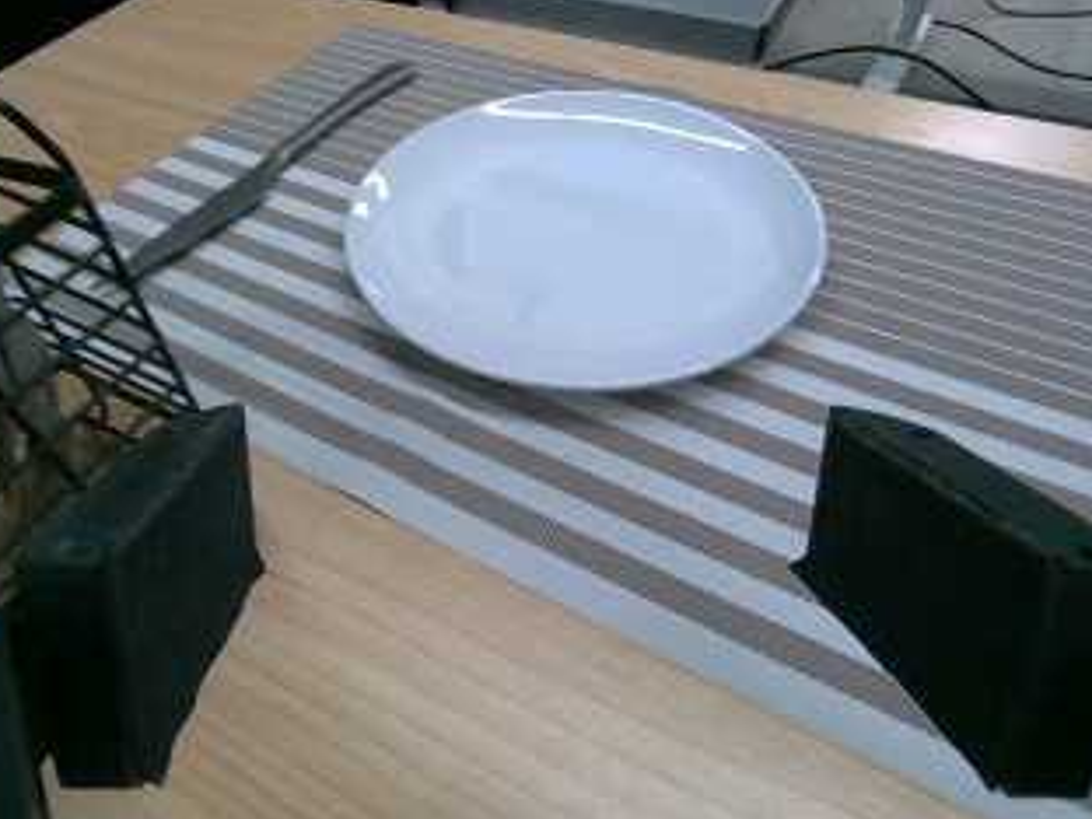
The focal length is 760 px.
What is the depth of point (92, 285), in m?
0.336
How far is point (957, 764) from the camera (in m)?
0.198
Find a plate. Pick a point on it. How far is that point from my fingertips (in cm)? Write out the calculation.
Where the fingertips would meet: at (524, 449), depth ≈ 11.2 cm
Plate: at (589, 232), depth ≈ 33.8 cm
Forward = object depth - fingertip depth = 33.8 - 11.2 = 22.6 cm
Right of the fingertips ≈ 4.7 cm
Down from the fingertips ≈ -8.3 cm
Distance = sqrt(forward^2 + right^2 + down^2) = sqrt(22.6^2 + 4.7^2 + (-8.3)^2) = 24.5 cm
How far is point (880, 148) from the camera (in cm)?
37.2
